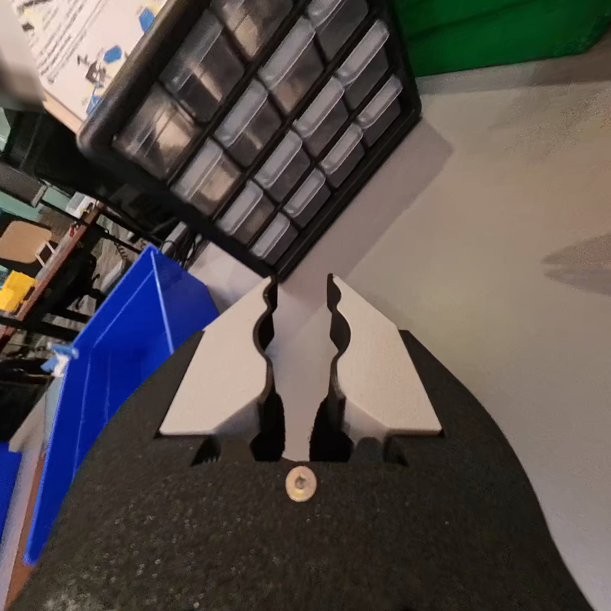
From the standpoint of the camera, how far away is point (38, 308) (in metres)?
2.084

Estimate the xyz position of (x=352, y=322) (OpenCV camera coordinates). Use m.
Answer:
(0.018, 0.007, 0.099)

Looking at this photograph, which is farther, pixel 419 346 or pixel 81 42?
pixel 81 42

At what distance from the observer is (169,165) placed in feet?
0.694

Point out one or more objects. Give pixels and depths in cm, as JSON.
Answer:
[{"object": "pale grey tabletop", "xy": [495, 231], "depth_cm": 19.9}, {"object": "white printed board", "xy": [73, 43], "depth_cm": 33.2}]

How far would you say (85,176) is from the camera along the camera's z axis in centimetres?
110.7

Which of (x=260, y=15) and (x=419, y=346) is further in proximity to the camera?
(x=260, y=15)

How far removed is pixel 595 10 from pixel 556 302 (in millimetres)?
227

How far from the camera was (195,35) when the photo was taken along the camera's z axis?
0.177 metres

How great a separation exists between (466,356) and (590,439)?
0.067 m

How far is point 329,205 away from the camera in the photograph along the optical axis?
30.2 centimetres

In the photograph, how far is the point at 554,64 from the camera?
0.748 feet

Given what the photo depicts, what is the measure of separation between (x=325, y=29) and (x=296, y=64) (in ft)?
0.121

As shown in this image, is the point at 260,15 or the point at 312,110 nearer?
the point at 260,15

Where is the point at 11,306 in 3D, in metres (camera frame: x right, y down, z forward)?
(-2.395, 0.009, 2.091)

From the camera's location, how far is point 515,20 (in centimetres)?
22.5

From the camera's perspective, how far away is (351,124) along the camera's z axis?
27.0cm

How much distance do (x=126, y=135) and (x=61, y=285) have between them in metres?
2.632
